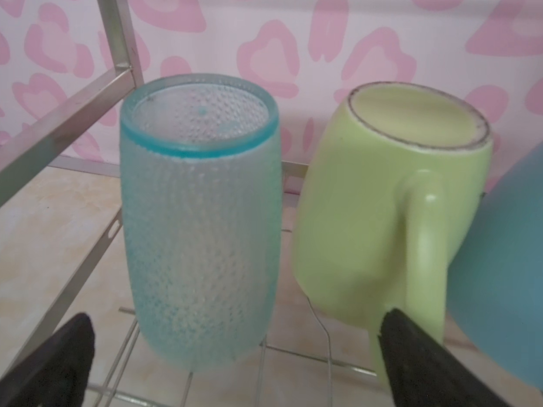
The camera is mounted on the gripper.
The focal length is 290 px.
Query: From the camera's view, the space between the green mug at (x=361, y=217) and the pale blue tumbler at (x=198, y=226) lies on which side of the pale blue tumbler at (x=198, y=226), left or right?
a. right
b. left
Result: a.
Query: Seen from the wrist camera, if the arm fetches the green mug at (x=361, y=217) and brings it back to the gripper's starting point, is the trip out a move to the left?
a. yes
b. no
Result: b.
